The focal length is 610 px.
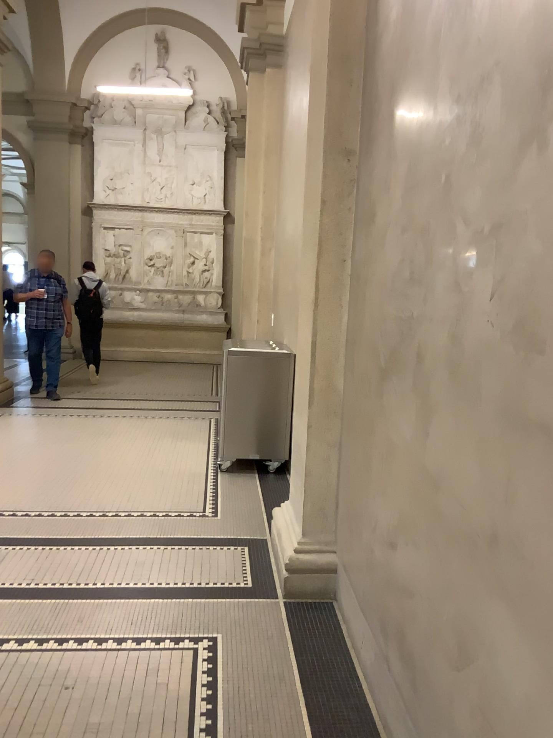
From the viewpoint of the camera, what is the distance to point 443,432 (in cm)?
171

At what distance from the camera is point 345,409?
9.97 ft

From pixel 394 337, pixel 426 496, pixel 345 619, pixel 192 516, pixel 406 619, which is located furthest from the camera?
pixel 192 516

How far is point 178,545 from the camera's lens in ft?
11.7

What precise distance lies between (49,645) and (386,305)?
195cm

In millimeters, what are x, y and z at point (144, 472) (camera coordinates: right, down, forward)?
(-1021, 809, 4695)

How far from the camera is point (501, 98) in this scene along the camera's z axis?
1409 mm

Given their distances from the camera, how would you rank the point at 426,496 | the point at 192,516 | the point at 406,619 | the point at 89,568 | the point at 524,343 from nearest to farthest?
the point at 524,343 → the point at 426,496 → the point at 406,619 → the point at 89,568 → the point at 192,516

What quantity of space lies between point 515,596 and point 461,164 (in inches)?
42.6

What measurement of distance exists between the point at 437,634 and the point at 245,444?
335 centimetres

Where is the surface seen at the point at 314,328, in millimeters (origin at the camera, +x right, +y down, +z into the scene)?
(177, -186, 2996)

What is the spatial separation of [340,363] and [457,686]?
1691 mm

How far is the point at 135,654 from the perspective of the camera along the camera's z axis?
98.5 inches

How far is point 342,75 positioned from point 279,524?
231 centimetres

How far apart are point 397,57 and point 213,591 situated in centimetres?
251

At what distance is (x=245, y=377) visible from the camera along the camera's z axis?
4.88m

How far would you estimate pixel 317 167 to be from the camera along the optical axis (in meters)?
2.90

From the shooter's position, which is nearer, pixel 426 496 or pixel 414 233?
pixel 426 496

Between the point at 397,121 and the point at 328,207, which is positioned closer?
the point at 397,121

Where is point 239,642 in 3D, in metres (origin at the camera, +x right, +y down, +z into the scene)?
(-0.16, 1.18, 2.62)

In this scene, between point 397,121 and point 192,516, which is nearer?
point 397,121

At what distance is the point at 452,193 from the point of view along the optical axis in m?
1.70

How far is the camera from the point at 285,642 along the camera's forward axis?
2.65m
